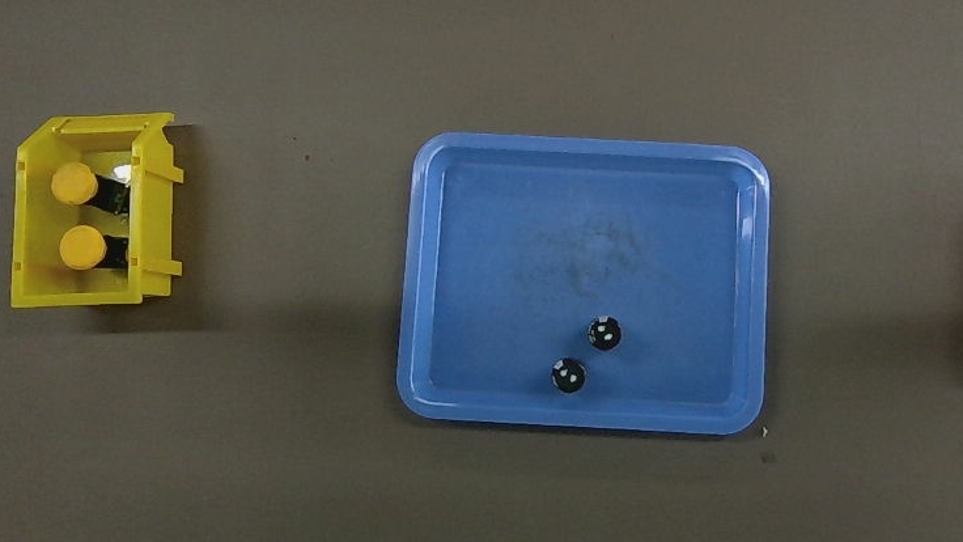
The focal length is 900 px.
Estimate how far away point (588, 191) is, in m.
0.857
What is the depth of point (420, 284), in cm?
83.4
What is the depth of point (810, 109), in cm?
87.4
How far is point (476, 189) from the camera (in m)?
0.862
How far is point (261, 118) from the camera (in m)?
0.874
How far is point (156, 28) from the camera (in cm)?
87.9
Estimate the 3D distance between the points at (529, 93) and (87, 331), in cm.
47.4
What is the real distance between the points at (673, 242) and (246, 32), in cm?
46.5
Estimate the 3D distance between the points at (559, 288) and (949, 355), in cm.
37.2
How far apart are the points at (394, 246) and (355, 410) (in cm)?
15.7
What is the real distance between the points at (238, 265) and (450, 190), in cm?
21.2
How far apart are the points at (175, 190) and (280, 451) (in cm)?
26.5
